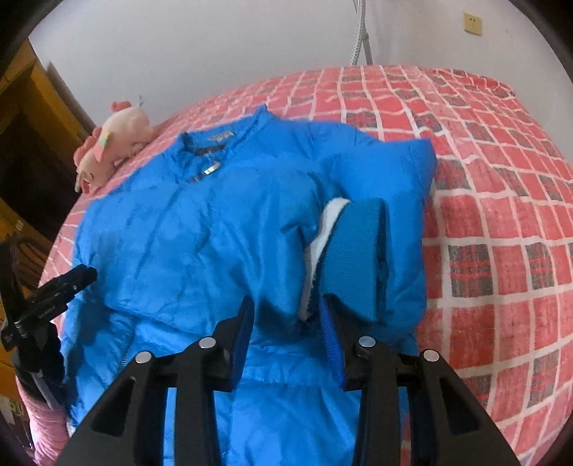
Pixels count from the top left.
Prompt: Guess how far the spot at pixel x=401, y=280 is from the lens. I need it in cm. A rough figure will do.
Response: It's about 11 centimeters away.

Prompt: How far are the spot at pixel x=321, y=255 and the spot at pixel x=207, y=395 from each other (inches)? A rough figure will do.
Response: ~3 inches

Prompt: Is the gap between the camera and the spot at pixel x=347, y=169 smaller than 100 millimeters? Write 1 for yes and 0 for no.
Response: 0

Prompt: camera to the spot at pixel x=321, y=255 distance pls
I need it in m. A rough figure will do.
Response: 0.12 meters from the camera.

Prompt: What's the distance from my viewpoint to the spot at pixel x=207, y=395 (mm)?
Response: 51 millimeters, roughly.

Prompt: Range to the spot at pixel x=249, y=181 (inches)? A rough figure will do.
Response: 6 inches or so.

